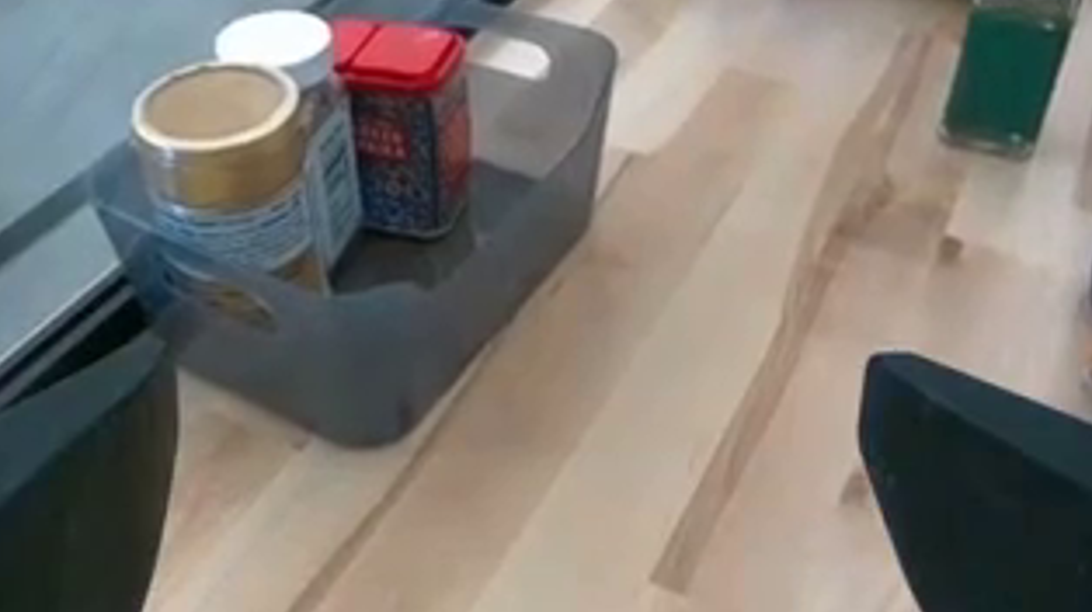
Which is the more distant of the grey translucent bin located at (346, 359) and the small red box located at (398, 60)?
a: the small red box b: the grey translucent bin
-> a
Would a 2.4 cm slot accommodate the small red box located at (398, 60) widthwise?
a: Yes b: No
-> b
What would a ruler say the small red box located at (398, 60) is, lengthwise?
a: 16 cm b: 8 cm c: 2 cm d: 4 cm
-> b
